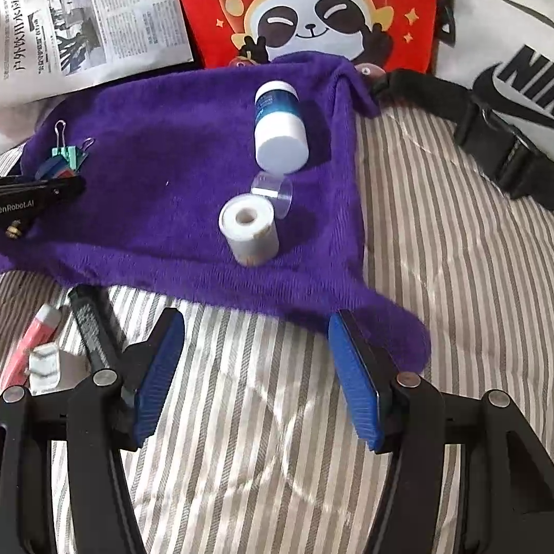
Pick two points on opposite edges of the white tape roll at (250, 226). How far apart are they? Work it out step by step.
Physical size ~ 2.7 cm
Opposite edges: (224, 236), (275, 224)
Size in the image = sqrt((275 - 224)**2 + (236 - 224)**2) = 52 px
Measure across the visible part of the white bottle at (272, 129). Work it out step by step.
Physical size ~ 3.5 cm
Opposite edges: (254, 133), (304, 124)
Size in the image = sqrt((304 - 254)**2 + (133 - 124)**2) = 51 px
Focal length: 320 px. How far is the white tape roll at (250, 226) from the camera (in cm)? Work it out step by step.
Depth = focal length * physical size / size in the image = 320 * 2.7 / 52 = 16.6 cm
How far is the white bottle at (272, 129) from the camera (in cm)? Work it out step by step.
Depth = focal length * physical size / size in the image = 320 * 3.5 / 51 = 22.0 cm
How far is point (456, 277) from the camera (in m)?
0.164
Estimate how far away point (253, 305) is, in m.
0.162
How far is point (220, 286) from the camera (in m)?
0.152
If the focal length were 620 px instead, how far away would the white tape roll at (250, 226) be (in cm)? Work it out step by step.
Depth = focal length * physical size / size in the image = 620 * 2.7 / 52 = 32.2 cm
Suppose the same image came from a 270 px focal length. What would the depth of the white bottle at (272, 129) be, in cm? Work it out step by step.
Depth = focal length * physical size / size in the image = 270 * 3.5 / 51 = 18.5 cm
